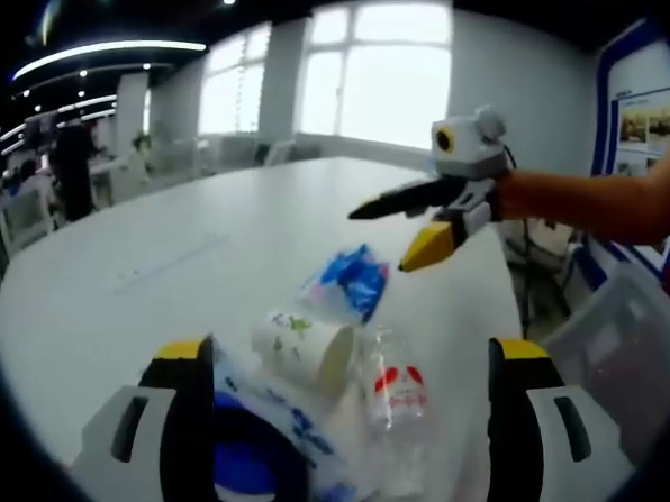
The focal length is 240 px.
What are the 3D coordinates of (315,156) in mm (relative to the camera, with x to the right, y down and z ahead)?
(-246, -1130, 2710)

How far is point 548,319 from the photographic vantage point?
131.3 cm

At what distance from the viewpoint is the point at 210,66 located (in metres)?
2.907

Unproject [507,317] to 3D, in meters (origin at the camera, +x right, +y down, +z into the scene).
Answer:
(0.274, 0.111, 0.299)

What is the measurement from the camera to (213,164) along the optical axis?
2.184 metres

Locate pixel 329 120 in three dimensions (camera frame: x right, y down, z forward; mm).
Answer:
(-75, -1490, 2451)

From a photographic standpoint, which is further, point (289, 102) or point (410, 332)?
point (289, 102)

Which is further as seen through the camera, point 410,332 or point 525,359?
point 410,332

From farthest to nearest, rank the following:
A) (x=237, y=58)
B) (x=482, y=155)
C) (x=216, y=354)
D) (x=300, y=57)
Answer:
1. (x=237, y=58)
2. (x=300, y=57)
3. (x=216, y=354)
4. (x=482, y=155)

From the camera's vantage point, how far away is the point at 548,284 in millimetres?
1382

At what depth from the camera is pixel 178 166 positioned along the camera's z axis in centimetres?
193.0

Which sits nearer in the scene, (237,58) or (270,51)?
(270,51)

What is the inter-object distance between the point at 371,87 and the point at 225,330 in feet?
8.606

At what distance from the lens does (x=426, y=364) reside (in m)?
0.236

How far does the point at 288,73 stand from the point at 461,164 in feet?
10.337

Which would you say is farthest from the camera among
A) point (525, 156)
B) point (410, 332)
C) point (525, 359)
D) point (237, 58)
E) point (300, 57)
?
point (237, 58)

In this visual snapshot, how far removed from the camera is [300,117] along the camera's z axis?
2.605 metres

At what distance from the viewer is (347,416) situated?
180 mm

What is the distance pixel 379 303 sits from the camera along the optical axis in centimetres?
33.0

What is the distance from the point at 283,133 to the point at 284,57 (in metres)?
1.089

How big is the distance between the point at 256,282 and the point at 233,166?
2396mm

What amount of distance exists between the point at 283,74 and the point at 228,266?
3101 mm

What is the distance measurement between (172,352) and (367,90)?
270.7 centimetres
